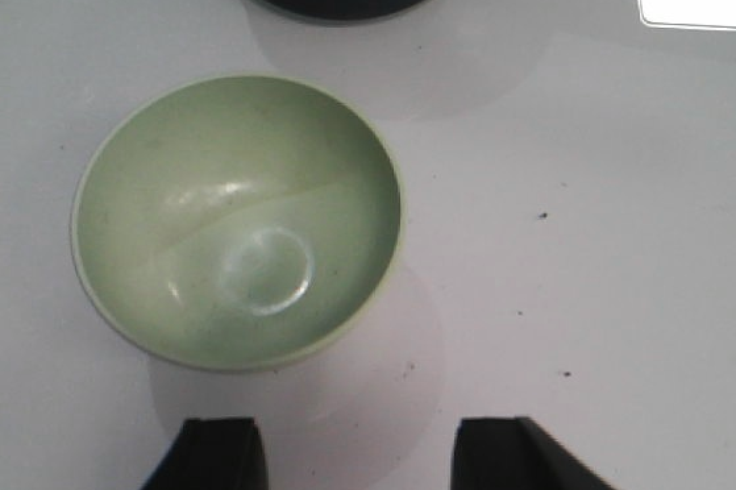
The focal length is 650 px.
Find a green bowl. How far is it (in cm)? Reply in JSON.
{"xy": [237, 215], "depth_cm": 33.2}
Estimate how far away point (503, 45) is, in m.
0.372
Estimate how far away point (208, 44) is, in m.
0.373
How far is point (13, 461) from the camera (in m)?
0.281
